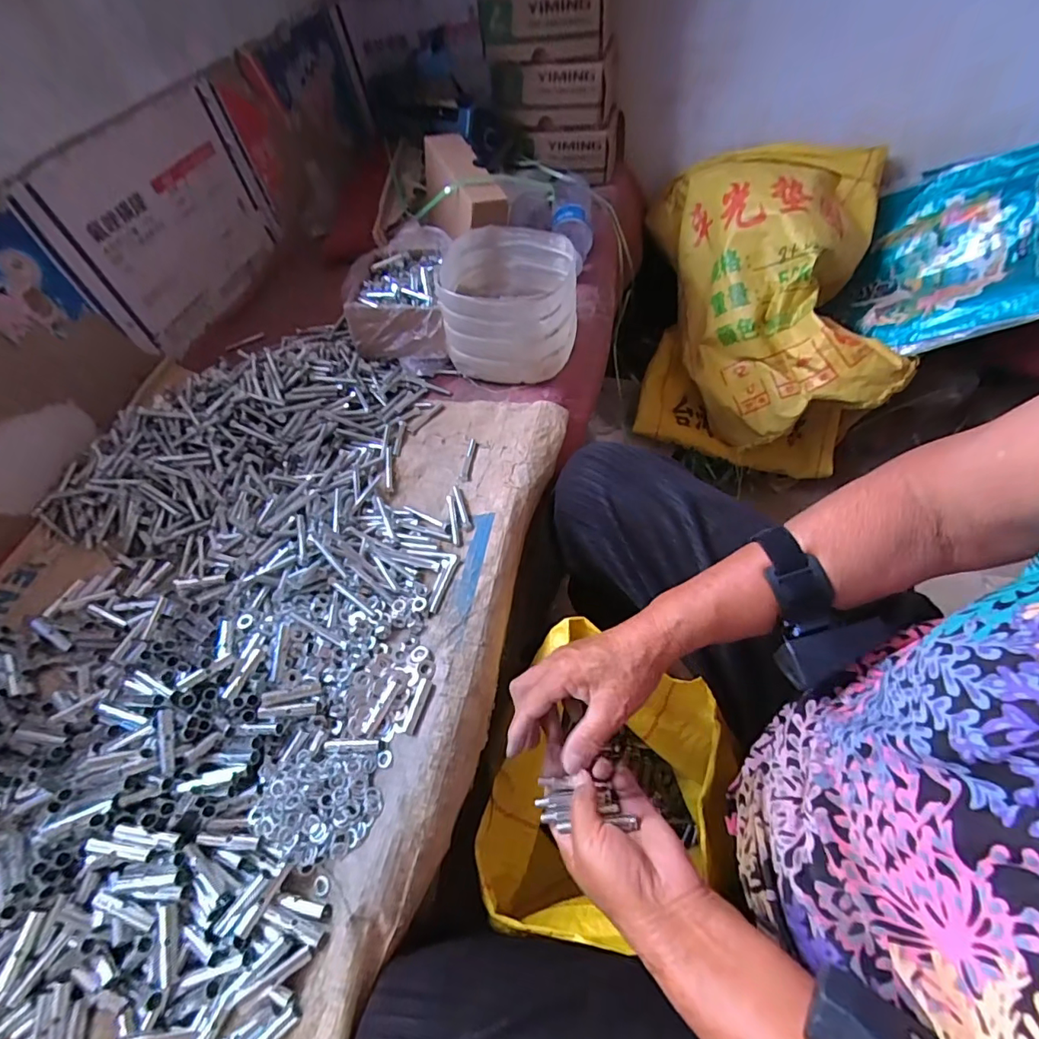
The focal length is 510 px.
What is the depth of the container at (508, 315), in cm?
61.8
